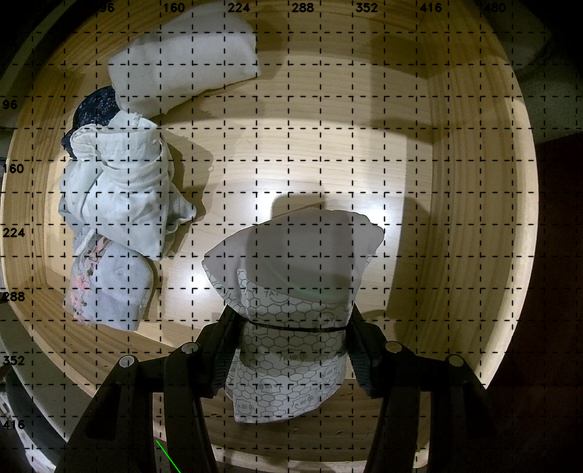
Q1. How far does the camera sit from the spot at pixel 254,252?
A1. approximately 4 inches

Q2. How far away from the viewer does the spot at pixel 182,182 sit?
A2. approximately 10 inches

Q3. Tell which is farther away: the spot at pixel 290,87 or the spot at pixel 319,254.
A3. the spot at pixel 290,87

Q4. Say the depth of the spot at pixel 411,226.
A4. approximately 9 inches

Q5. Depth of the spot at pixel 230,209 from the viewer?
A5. approximately 10 inches

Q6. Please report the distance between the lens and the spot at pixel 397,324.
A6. approximately 10 inches

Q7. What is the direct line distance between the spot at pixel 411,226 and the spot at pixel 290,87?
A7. approximately 8 inches

